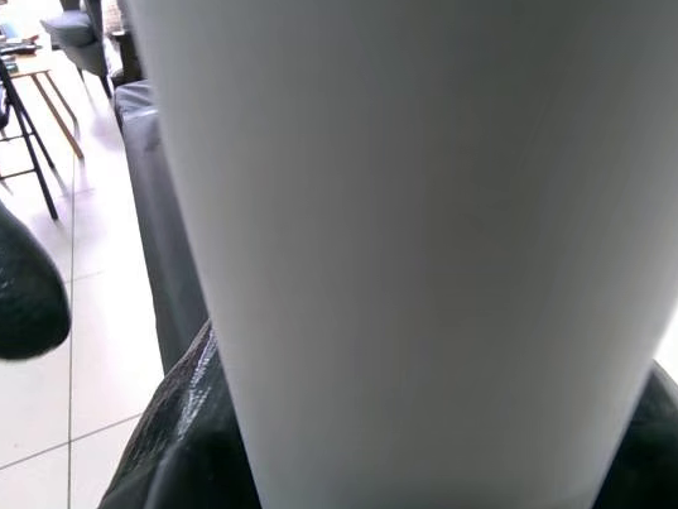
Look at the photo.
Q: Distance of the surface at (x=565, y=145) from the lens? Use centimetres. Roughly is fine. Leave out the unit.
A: 4
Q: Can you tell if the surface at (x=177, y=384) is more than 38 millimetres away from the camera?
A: Yes.
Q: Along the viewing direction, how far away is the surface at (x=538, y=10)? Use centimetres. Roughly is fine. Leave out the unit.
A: 4
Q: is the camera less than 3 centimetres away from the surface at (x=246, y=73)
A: No.
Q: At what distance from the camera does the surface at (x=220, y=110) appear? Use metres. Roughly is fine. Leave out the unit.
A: 0.05
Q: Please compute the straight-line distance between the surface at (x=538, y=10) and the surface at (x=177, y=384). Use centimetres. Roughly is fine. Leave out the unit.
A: 6
